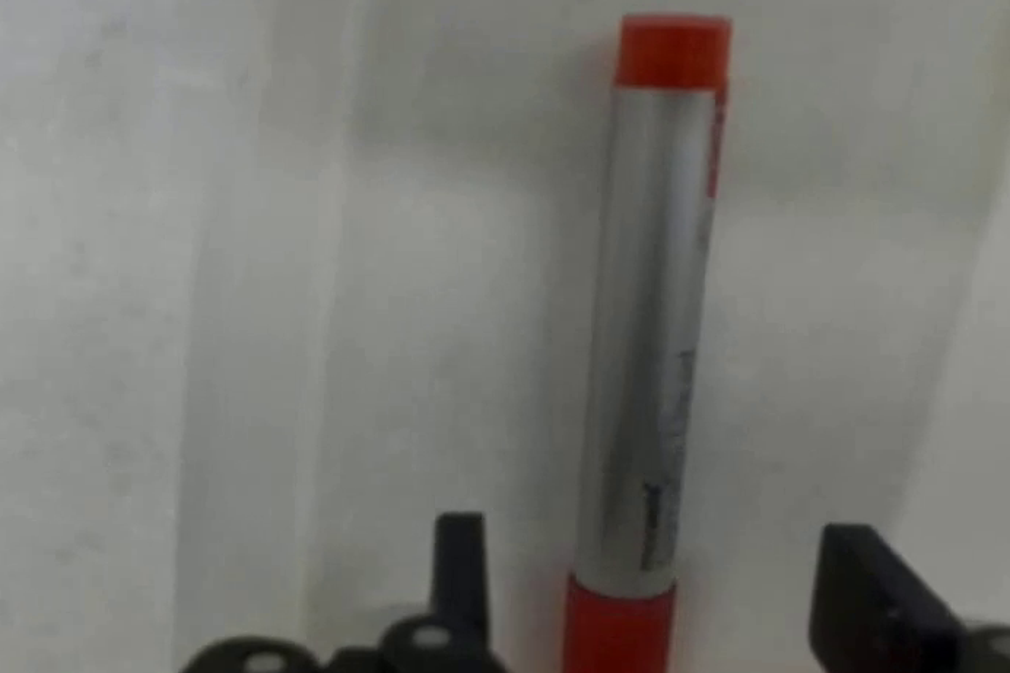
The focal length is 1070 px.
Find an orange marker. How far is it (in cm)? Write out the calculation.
Location: (645, 346)
Edges: (590, 397), (691, 407)
Span in pixels = √((691 - 590)² + (407 - 397)²) = 101 px
Real span ≈ 1.7 cm
Depth = focal length · real span / span in pixels = 1070 · 1.7 / 101 = 18.0 cm
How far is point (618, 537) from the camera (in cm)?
18.6
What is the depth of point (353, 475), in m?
0.191
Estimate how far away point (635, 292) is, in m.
0.172
